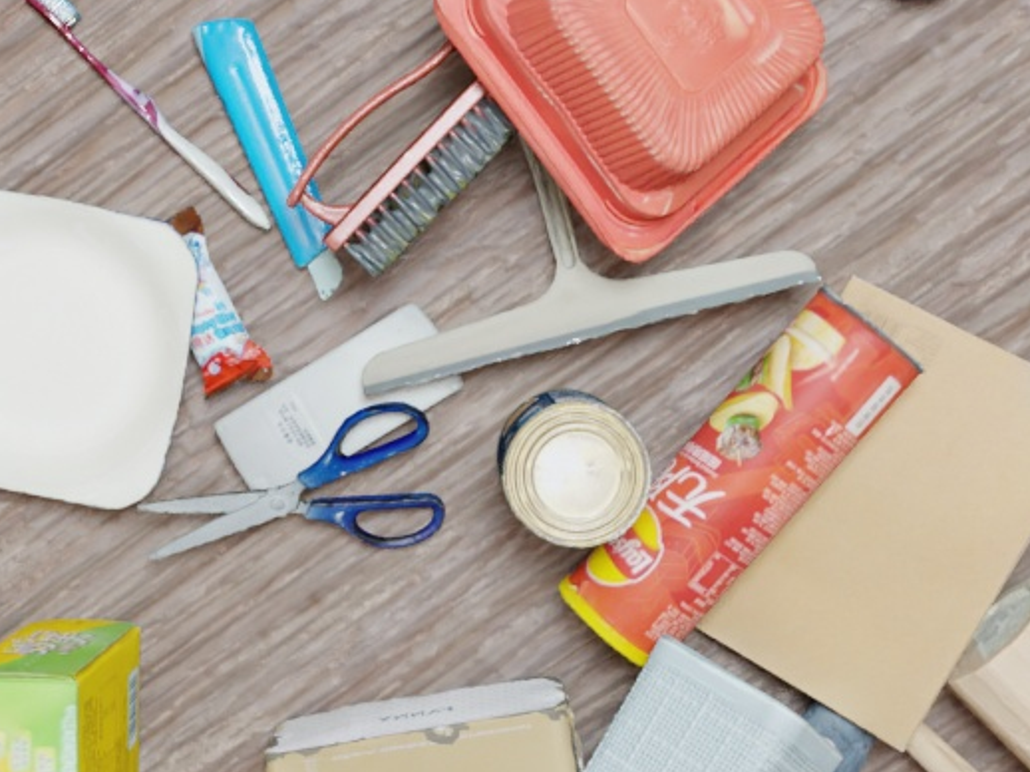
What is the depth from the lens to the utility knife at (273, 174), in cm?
100.6
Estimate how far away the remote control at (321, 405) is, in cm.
101.0
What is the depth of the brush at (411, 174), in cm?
94.4
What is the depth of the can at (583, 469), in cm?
95.9
